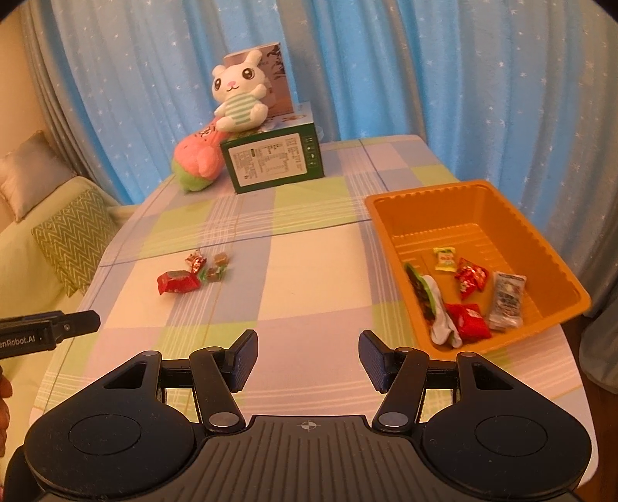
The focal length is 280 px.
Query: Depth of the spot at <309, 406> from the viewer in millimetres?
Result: Approximately 275 mm.
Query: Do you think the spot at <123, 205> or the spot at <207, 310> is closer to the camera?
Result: The spot at <207, 310>.
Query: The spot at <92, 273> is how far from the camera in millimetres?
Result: Approximately 1076 mm.
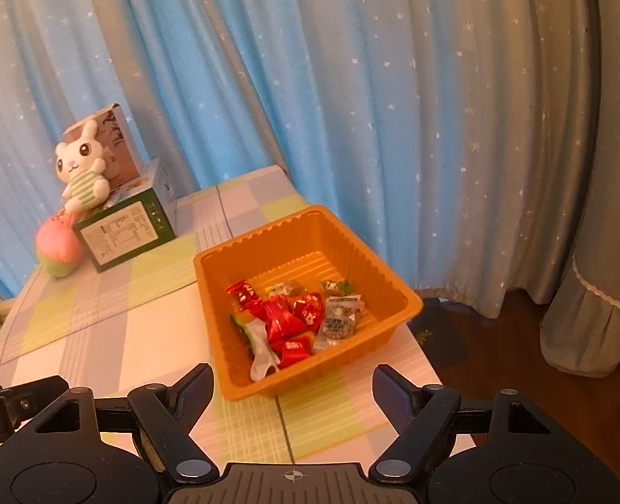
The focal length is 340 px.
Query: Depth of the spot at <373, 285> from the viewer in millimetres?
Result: Approximately 408 mm.
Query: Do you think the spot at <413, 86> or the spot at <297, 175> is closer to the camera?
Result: The spot at <413, 86>.
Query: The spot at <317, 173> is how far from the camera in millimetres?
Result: Approximately 1014 mm.
